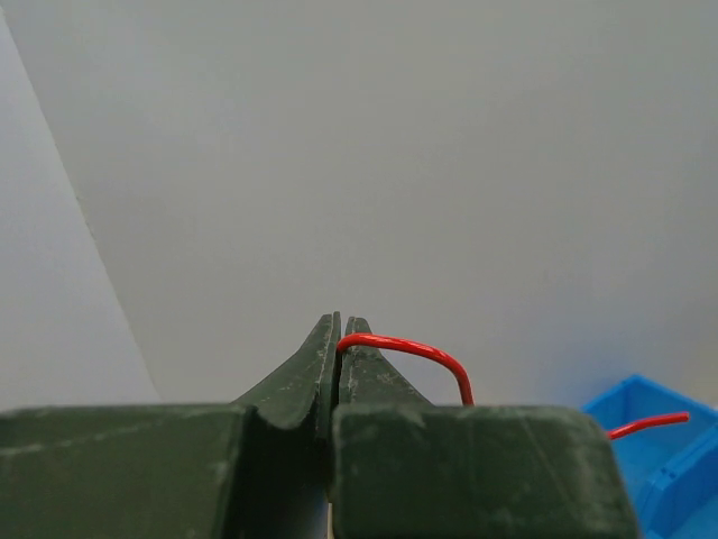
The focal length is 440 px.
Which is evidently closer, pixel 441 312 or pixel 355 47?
pixel 355 47

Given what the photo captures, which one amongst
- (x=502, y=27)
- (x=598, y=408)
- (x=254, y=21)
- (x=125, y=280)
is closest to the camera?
(x=254, y=21)

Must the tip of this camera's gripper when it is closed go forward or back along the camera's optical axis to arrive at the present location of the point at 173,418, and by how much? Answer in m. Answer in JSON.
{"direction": "back", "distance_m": 0.116}

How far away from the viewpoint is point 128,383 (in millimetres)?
630

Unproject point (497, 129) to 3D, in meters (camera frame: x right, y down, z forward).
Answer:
(0.183, -0.198, 0.592)

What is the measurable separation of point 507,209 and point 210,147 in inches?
16.60

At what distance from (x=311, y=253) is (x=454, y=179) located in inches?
9.04

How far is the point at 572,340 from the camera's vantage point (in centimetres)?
74.5

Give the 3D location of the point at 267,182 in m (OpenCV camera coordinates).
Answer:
(-0.127, -0.125, 0.588)

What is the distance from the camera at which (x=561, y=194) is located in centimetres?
64.2

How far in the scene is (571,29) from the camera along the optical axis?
0.548 m

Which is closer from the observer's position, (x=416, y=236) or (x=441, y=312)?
(x=416, y=236)

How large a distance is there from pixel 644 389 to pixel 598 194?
0.358 metres

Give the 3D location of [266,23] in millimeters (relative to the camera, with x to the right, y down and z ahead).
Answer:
(-110, -290, 499)

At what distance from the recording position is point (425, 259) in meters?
0.662

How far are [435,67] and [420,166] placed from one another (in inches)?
4.89

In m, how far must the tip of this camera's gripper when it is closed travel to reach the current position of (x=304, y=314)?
0.540

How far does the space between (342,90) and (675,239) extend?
22.36 inches

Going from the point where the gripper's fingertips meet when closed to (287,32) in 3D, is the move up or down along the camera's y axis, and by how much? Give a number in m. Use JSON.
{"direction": "up", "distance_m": 0.300}

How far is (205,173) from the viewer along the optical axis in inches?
22.54

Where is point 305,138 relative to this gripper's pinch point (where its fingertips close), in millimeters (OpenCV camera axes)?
(-67, -193, 417)

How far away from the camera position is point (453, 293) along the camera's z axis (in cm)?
68.9

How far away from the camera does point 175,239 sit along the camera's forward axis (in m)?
0.611

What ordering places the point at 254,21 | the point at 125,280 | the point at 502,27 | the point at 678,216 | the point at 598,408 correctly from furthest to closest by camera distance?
the point at 598,408, the point at 678,216, the point at 125,280, the point at 502,27, the point at 254,21

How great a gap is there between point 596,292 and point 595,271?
3.9 cm

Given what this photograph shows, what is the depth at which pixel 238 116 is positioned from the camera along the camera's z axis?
1.784ft

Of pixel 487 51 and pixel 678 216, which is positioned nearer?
pixel 487 51
